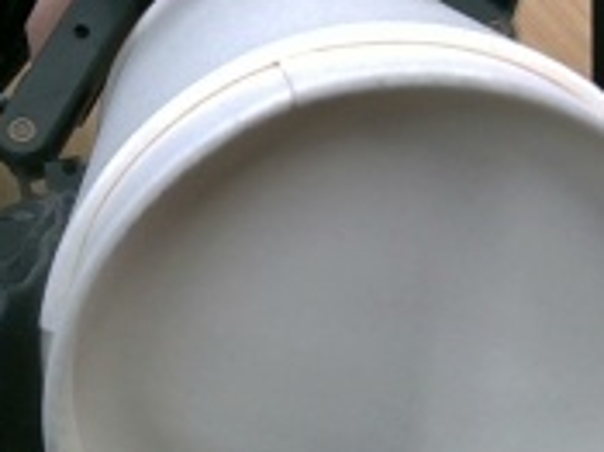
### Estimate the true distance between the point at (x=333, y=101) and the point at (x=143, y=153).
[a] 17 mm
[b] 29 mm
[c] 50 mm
a

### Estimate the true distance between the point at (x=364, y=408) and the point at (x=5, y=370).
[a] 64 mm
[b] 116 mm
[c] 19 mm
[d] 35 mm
d

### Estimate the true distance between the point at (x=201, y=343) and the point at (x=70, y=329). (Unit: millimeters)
12 mm.

